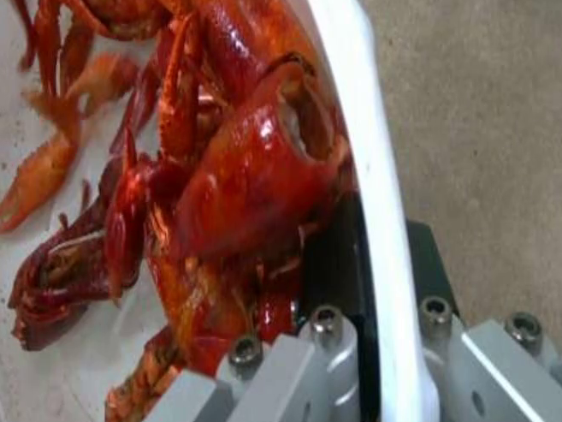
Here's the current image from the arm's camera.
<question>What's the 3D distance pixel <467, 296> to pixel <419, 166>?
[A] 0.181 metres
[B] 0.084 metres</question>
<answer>A</answer>
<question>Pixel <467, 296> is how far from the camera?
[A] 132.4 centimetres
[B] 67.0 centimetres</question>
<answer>B</answer>
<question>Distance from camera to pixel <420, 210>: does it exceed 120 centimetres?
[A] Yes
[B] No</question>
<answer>B</answer>
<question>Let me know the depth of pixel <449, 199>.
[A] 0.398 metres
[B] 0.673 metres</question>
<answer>B</answer>
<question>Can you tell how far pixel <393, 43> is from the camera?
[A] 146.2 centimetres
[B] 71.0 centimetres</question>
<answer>B</answer>
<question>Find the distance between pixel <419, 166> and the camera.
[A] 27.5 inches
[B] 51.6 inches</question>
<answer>A</answer>
